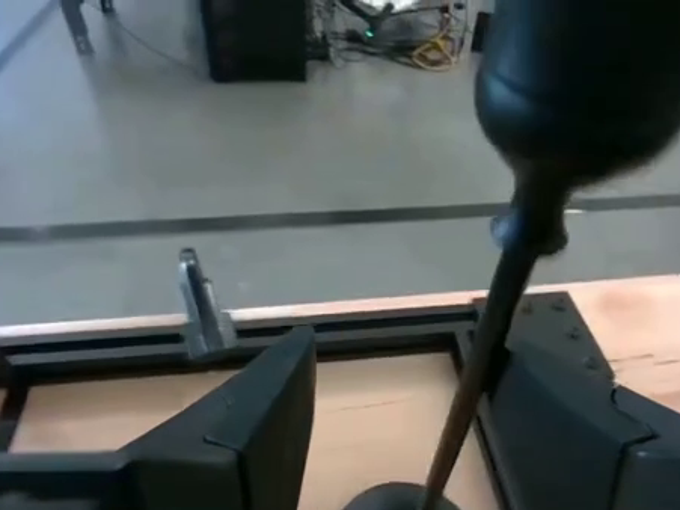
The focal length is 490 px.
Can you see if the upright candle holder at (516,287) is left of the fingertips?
No.
